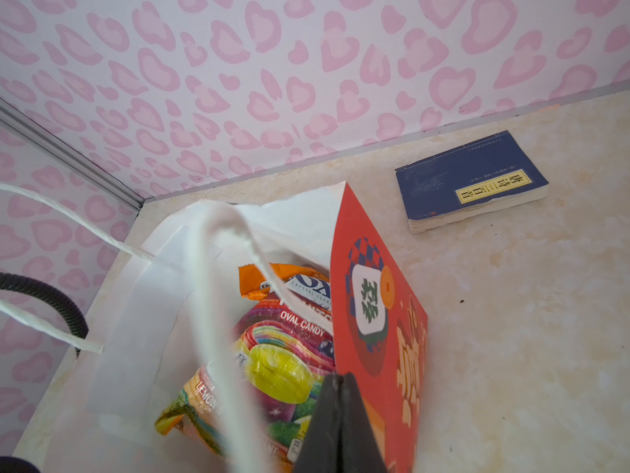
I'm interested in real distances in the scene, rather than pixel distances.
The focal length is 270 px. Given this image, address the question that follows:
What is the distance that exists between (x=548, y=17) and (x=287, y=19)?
0.37 meters

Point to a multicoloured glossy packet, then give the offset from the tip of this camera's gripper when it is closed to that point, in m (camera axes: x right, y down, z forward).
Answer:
(280, 368), offset (-0.031, 0.036, 0.094)

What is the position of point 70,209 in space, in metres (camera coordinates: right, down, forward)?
(-0.632, -0.066, 0.747)

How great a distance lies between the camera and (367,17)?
0.39 meters

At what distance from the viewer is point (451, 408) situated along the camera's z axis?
0.28 meters

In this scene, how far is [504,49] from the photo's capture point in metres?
0.38

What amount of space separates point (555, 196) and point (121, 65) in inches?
29.52

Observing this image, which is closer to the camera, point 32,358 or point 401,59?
point 401,59

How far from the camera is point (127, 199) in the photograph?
0.85 m

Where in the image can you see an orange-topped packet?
[291, 283]

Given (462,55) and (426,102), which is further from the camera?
(426,102)

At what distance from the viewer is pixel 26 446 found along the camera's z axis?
54.8 cm

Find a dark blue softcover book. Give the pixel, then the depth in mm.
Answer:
(469, 179), 385 mm

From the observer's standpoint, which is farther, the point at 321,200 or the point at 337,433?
the point at 321,200

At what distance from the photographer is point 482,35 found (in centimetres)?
37.3

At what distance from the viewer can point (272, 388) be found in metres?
0.18

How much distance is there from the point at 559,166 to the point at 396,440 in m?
0.42

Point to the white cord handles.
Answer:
[215, 287]

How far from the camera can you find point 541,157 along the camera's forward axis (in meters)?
0.36

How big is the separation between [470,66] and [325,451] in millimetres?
525

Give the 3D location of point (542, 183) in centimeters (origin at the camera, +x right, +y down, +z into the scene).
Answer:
(30.3, -6.6, 32.6)
